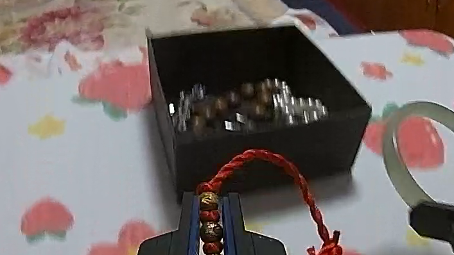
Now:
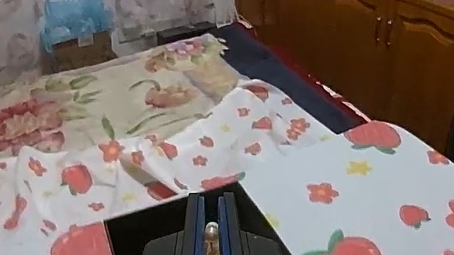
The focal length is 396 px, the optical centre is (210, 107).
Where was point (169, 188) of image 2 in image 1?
hidden
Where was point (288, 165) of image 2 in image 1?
[341, 47]
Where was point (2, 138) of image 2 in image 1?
[40, 37]
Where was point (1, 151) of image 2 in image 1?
[38, 48]
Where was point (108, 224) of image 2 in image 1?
[152, 41]
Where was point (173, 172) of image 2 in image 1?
hidden
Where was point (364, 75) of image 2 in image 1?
hidden
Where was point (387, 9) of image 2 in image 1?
out of view
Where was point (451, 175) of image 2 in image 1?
out of view
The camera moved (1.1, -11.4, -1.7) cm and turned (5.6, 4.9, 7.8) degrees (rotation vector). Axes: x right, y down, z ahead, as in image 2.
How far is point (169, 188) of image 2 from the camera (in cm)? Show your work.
In image 1: hidden, so can't triangulate
Depth ≈ 76.4 cm
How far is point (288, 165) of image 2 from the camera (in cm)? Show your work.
In image 1: (341, 47)
Lens distortion: too large to triangulate
Depth ≈ 45.7 cm
